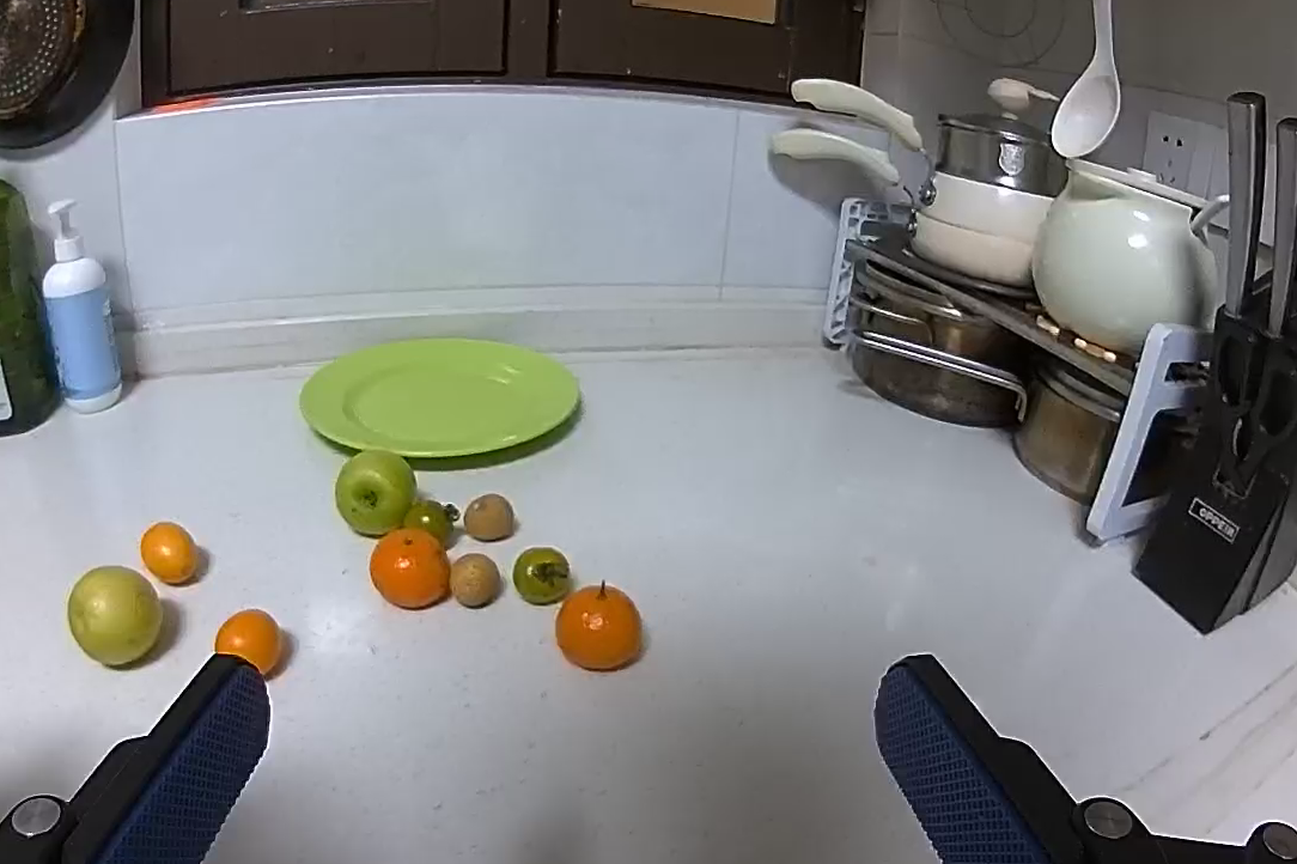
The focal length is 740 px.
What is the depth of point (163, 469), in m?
0.487
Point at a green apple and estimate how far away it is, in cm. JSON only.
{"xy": [379, 482], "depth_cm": 41.4}
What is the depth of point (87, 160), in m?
0.540
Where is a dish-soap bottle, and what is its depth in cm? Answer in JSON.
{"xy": [73, 283], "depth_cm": 50.8}
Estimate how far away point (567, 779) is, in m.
0.284
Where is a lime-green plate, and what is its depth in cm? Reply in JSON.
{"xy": [406, 396], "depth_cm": 59.8}
